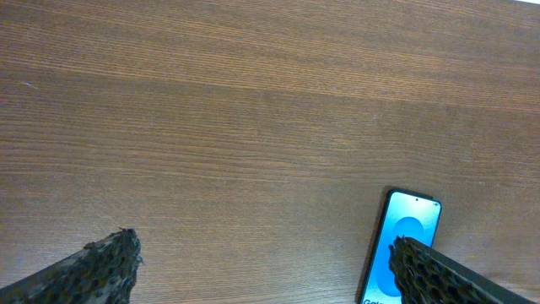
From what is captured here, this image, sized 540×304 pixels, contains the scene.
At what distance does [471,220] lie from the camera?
14.60 inches

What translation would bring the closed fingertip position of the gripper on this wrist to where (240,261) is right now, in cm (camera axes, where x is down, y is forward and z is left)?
(9.2, 22.3, 3.3)

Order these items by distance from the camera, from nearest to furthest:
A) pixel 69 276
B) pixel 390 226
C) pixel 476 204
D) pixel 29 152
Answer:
1. pixel 69 276
2. pixel 29 152
3. pixel 390 226
4. pixel 476 204

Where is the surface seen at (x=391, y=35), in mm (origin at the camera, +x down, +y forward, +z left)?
(-146, 341, -152)

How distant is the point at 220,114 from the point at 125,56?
11.6 cm

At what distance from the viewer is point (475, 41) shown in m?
0.362

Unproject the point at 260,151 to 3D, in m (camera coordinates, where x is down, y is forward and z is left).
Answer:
(-0.001, 0.317, 0.012)

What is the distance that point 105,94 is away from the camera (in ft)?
0.940

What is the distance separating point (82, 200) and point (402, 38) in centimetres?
41.7

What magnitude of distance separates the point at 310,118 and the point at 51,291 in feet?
0.955

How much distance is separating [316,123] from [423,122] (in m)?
0.146

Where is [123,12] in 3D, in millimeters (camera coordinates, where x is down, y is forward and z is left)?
(-148, 286, 155)

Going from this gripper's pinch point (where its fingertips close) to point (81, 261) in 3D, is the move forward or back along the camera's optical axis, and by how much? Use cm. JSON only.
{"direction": "back", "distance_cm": 2.5}

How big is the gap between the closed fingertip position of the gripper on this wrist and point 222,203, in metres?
0.224

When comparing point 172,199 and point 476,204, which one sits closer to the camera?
point 172,199

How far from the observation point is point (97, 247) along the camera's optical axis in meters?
0.077

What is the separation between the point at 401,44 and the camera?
34.3cm

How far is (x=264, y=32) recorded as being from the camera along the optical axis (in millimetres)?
313

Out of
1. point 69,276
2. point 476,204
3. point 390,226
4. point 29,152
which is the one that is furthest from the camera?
point 476,204

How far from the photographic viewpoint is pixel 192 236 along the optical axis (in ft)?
1.008

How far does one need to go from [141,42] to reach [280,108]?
6.54 inches

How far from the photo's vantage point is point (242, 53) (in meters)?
0.309

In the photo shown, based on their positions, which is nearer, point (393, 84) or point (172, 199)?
point (172, 199)

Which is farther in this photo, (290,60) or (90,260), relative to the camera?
(290,60)

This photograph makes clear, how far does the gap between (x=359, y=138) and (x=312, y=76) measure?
0.096 metres

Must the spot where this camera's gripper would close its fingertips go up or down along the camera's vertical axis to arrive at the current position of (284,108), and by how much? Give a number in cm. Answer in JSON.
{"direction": "up", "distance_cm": 8.5}

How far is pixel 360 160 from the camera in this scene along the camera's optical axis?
339mm
